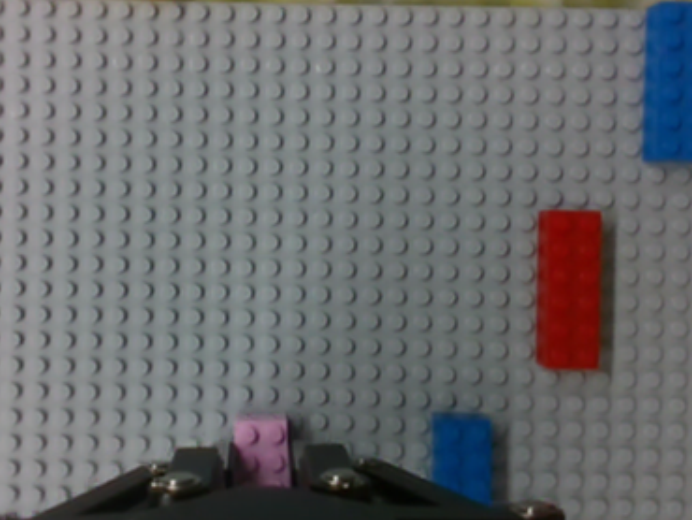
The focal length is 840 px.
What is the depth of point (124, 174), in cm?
26.1
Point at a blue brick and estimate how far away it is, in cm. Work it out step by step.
Location: (679, 32)
Endpoints: (676, 159), (680, 2)
Apparent size = √((680 − 676)² + (159 − 2)²) = 157 px
Real size ≈ 4.7 cm
Depth = focal length × real size ÷ apparent size = 840 × 4.7 ÷ 157 = 25.1 cm
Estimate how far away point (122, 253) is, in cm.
26.0
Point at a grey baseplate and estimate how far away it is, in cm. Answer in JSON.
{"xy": [77, 225], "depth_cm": 26.0}
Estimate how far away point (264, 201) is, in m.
0.261
